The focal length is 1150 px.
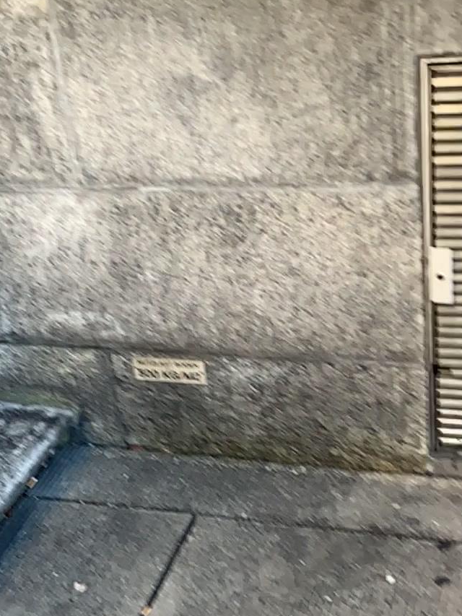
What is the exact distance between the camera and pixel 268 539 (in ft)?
8.05

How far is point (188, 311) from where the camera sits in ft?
8.40

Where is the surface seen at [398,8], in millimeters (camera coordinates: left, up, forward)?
(-302, 541, 2104)

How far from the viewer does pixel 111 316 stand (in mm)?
2638

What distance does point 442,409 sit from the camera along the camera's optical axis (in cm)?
248

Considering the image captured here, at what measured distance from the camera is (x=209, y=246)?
8.10 feet

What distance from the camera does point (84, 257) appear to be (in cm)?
259

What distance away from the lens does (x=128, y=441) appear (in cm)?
277

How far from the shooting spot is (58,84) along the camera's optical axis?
7.89ft

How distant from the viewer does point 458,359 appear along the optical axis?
7.89 ft

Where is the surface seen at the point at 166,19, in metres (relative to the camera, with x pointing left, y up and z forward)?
(0.13, 0.57, 2.26)
